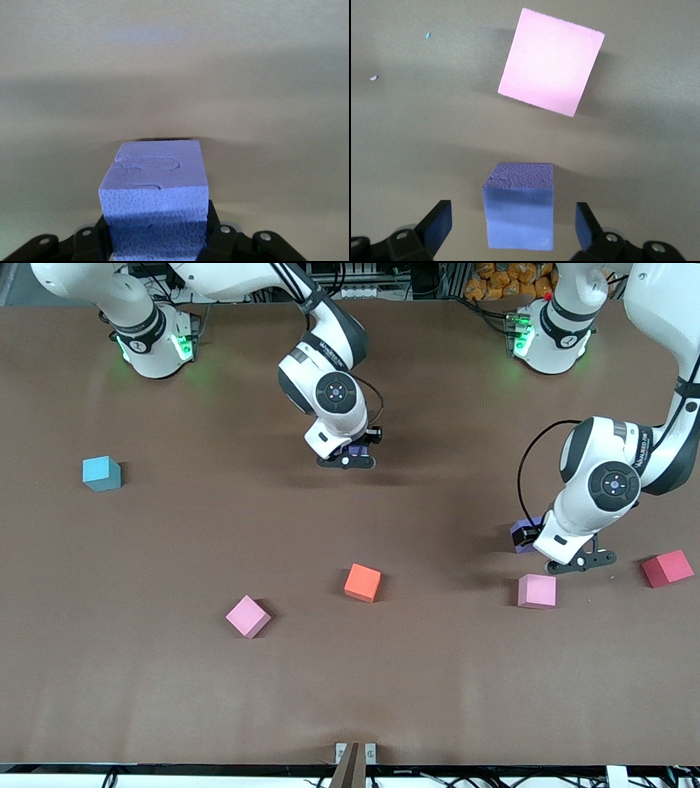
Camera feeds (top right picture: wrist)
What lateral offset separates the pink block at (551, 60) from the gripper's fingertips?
right: 1.1 inches
